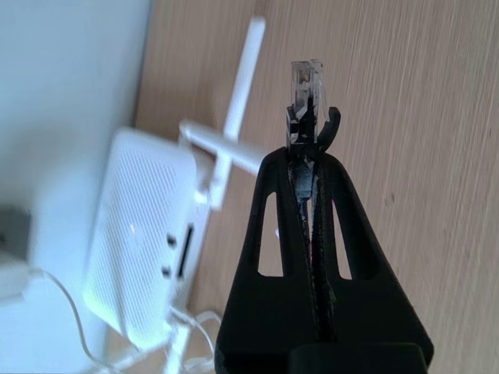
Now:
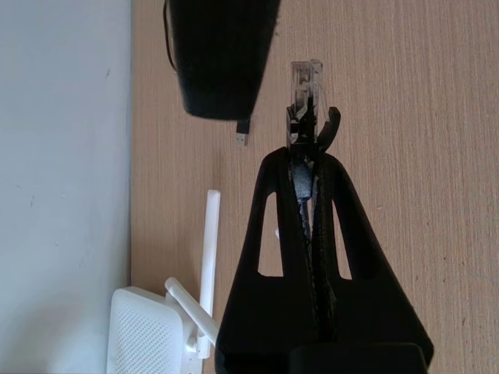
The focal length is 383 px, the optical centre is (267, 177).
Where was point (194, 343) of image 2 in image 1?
[205, 190]
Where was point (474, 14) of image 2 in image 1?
out of view
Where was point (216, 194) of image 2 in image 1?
[261, 22]
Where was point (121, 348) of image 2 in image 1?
[119, 190]
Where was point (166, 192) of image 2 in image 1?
[192, 30]
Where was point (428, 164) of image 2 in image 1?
out of view
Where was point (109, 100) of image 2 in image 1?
out of view
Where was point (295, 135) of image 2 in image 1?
on the gripper
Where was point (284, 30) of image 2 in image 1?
out of view
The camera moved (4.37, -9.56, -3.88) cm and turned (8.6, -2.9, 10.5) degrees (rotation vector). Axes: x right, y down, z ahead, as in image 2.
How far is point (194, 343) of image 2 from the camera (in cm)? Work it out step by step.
Same point in image 1: (205, 190)
Lens distortion: small
With the camera's turn undone = (205, 190) rotated by (-8.6, 2.9, -10.5) degrees = (232, 257)
Disparity in y = 257 − 343 = -86 px
Pixels from centre = 257 − 177 = 80 px
Depth = (focal length × move down − pixels from centre × move ahead) ÷ disparity = (383 × (-9.56) − 80 × (-3.88)) ÷ (-86) = (-3661.48 − (-310.4)) ÷ (-86) = -3351.08 ÷ (-86) = 39.0 cm
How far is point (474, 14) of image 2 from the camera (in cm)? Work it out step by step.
Same point in image 1: out of view, so can't triangulate
Depth ≈ 28.0 cm
